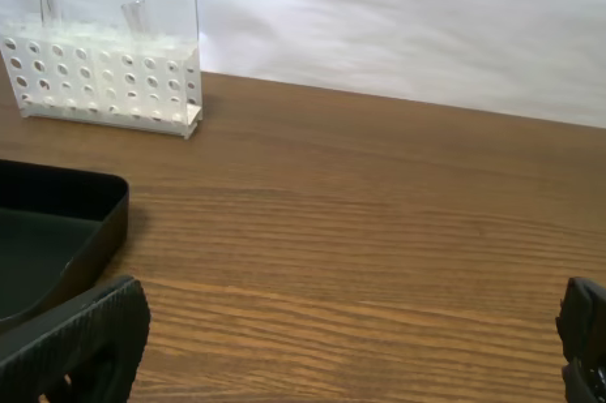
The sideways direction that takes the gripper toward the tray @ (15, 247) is left.
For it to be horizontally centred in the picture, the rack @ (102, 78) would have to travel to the right.
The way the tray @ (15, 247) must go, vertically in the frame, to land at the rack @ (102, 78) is up.
